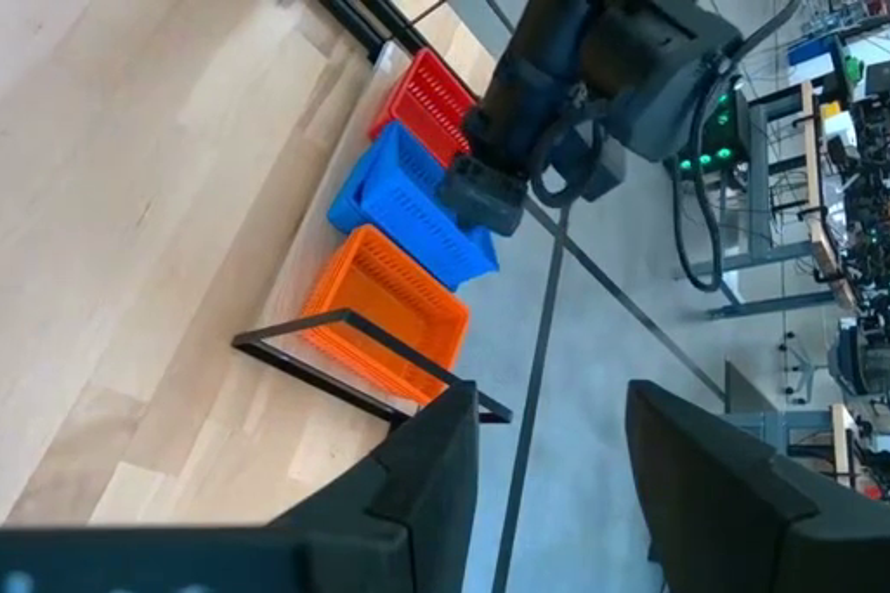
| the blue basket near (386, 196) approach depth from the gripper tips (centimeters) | 42.4 |
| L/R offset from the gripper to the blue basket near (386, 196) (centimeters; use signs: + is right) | -11.0 |
